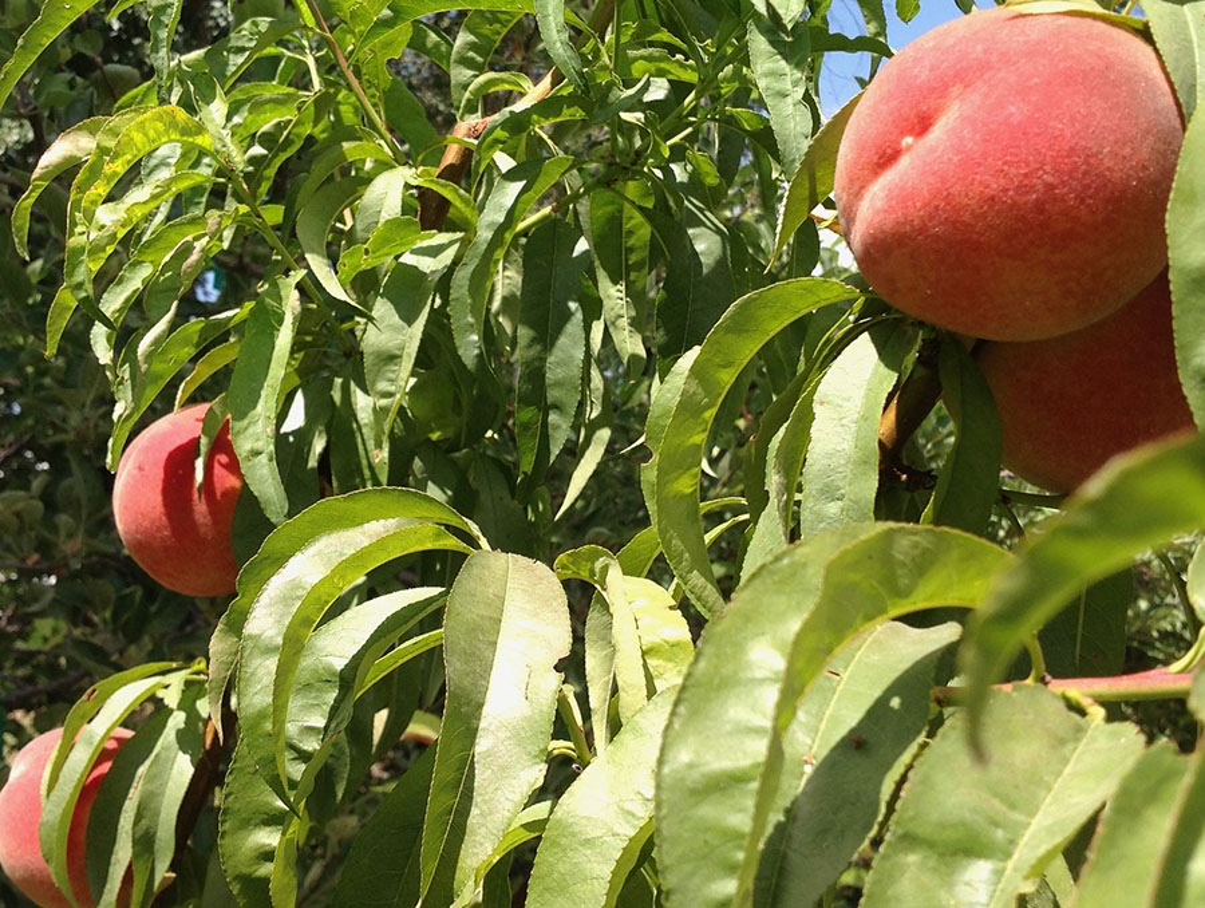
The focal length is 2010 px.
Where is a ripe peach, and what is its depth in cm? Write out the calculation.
Pixel: (1011, 174)
Edges: (858, 265), (1166, 81)
Apparent size = √((1166 − 858)² + (265 − 81)²) = 359 px
Physical size ≈ 7.6 cm
Distance from the camera = focal length × physical size / apparent size = 2010 × 7.6 / 359 = 42.6 cm
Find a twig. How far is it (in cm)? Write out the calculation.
Pixel: (1098, 687)
Edges: (932, 695), (1192, 685)
Apparent size = √((1192 − 932)² + (695 − 685)²) = 260 px
Physical size ≈ 4.8 cm
Distance from the camera = focal length × physical size / apparent size = 2010 × 4.8 / 260 = 37.1 cm
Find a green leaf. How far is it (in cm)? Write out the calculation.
Pixel: (700, 411)
Edges: (666, 556), (765, 288)
Apparent size = √((765 − 666)² + (556 − 288)²) = 286 px
Physical size ≈ 6.6 cm
Distance from the camera = focal length × physical size / apparent size = 2010 × 6.6 / 286 = 46.4 cm
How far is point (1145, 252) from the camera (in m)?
0.425
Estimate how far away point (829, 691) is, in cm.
38.3
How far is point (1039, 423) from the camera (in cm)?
46.4
